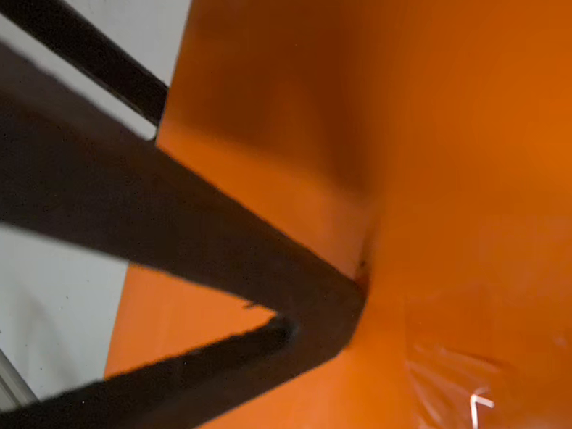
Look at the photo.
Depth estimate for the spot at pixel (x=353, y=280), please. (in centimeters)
About 9.0cm.
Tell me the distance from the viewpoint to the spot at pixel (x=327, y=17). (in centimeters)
About 9.1cm.
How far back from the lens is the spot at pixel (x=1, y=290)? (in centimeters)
About 53.0cm.
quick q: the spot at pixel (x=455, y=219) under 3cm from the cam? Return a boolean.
False
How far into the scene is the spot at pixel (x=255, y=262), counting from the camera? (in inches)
About 2.8in.
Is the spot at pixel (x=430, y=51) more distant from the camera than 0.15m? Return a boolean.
False
